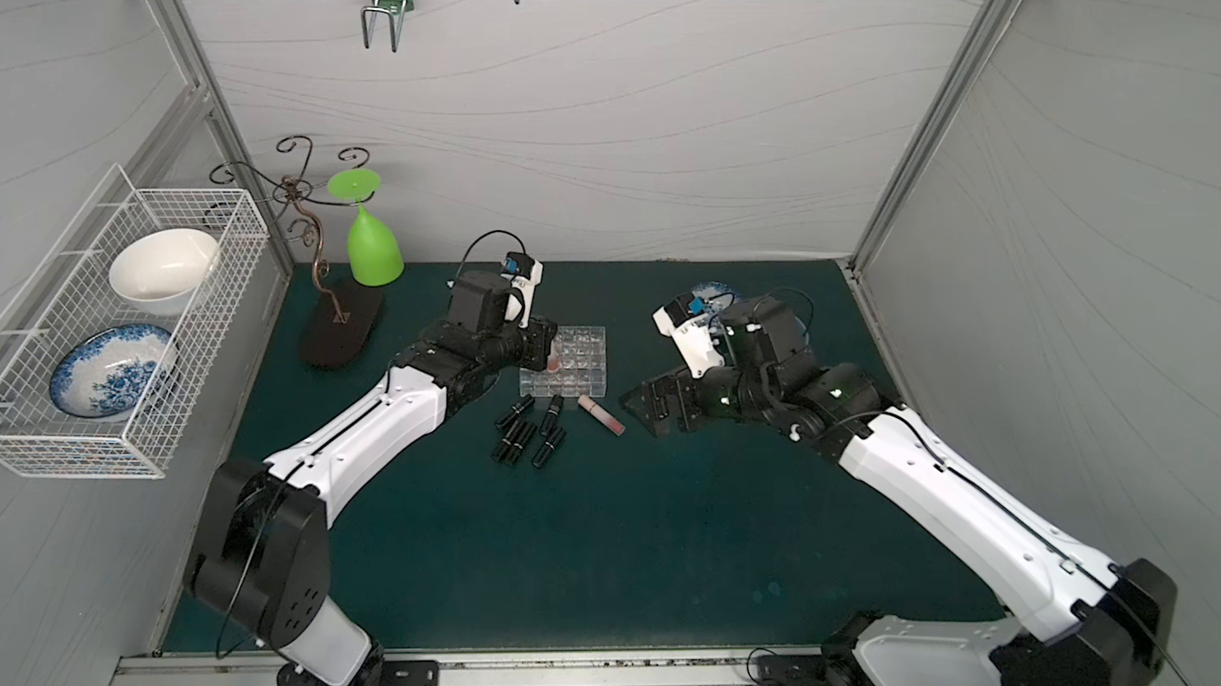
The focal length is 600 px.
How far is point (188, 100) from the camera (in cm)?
91.8
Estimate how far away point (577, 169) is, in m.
1.115
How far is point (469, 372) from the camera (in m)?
0.630
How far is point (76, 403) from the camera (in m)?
0.627
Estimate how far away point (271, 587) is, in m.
0.438
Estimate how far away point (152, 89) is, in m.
0.857
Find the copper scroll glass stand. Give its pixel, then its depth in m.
(339, 331), 1.114 m
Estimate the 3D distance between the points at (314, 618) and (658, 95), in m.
0.877
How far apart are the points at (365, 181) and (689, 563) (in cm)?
72.3
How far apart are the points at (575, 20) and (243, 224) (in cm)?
55.9
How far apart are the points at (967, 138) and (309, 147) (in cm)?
105.4
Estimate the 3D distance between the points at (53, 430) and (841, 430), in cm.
77.9
